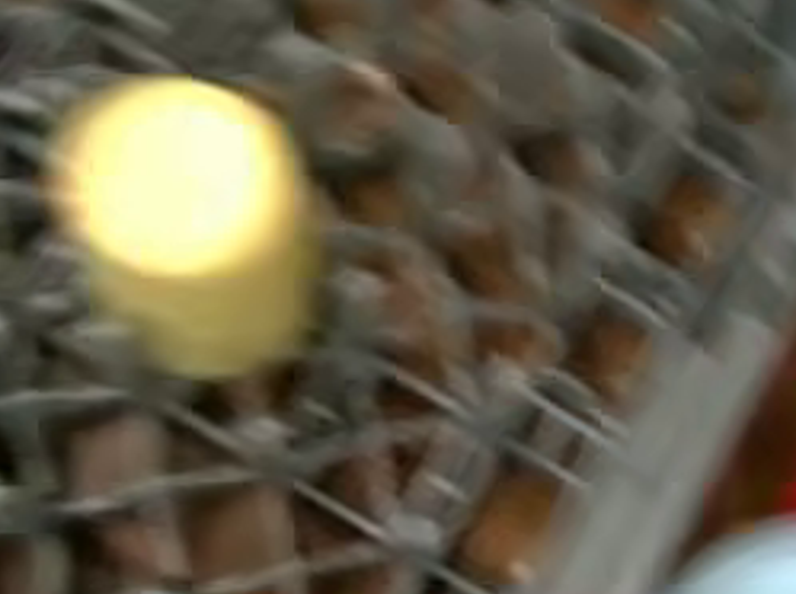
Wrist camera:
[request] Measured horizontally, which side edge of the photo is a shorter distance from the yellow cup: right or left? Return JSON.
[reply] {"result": "left"}
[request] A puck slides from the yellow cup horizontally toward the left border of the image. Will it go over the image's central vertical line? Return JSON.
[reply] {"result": "no"}
